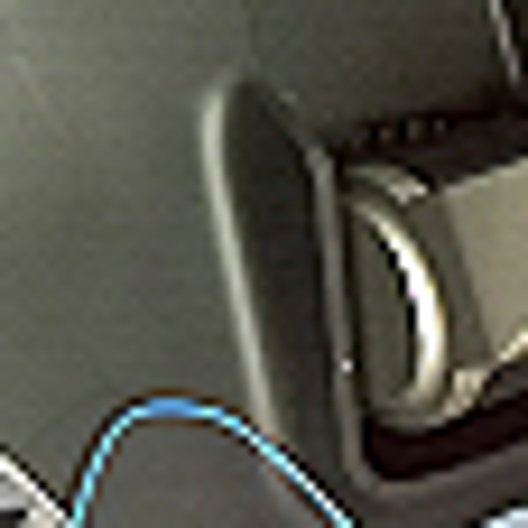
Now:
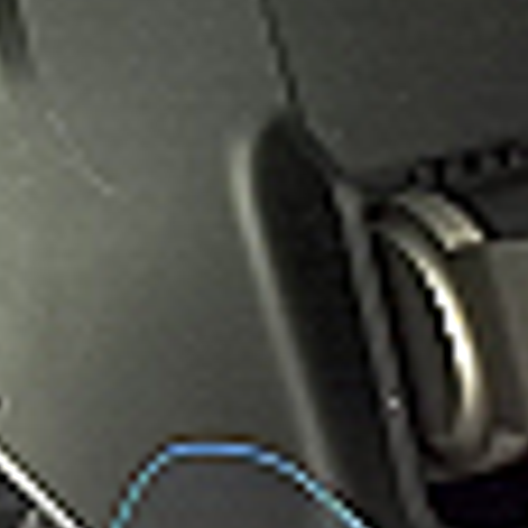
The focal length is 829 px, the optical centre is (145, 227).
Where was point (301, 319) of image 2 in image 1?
[258, 282]
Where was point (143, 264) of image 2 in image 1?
[107, 222]
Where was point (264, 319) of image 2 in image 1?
[221, 280]
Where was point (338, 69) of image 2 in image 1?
[292, 24]
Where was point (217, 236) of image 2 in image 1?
[181, 195]
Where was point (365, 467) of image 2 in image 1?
[310, 424]
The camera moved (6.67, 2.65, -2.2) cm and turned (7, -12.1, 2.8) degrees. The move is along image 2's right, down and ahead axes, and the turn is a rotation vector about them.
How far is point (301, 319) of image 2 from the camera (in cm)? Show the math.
In image 1: (258, 282)
Lens distortion: small
Corrected for the turn = (258, 282) rotated by (-7, 12.1, -2.8) degrees = (453, 381)
Disparity in x = 453 - 301 = 152 px
Pixels from centre = 453 - 145 = 308 px
Depth = (focal length × move right - pixels from centre × move ahead) / disparity = (829 × 6.67 - 308 × (-2.2)) / 152 = (5529.43 - (-677.6)) / 152 = 6207.03 / 152 = 40.8 cm
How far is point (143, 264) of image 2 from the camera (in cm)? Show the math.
In image 1: (107, 222)
Lens distortion: small
Corrected for the turn = (107, 222) rotated by (-7, 12.1, -2.8) degrees = (286, 322)
Disparity in x = 286 - 143 = 143 px
Pixels from centre = 286 - 145 = 141 px
Depth = (focal length × move right - pixels from centre × move ahead) / disparity = (829 × 6.67 - 141 × (-2.2)) / 143 = (5529.43 - (-310.2)) / 143 = 5839.63 / 143 = 40.8 cm
